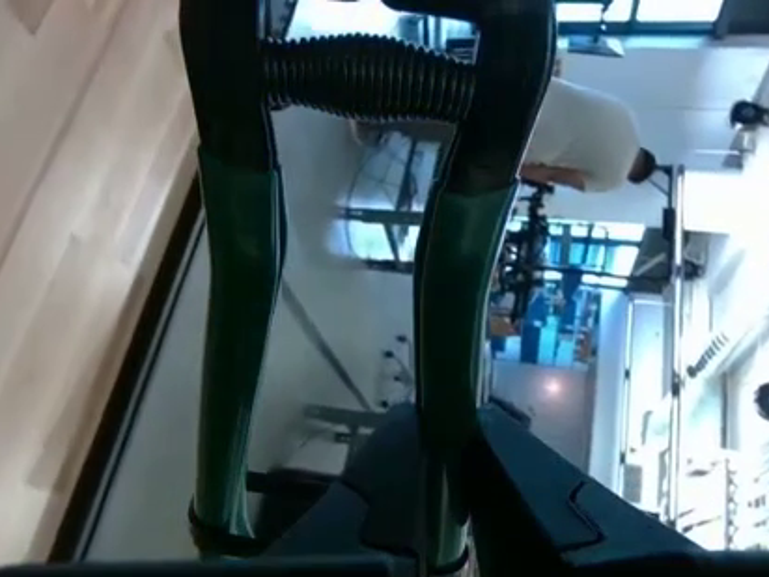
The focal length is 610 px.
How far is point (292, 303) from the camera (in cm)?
284.6
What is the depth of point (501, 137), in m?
0.079
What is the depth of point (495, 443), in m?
0.089
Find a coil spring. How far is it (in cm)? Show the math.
Pixel: (370, 77)
Edge pixels: (265, 76), (472, 80)
Size in pixels = sqrt((472 - 265)^2 + (80 - 76)^2) = 207 px
Physical size: about 2.7 cm
Depth = focal length * physical size / size in pixels = 610 * 2.7 / 207 = 8.0 cm
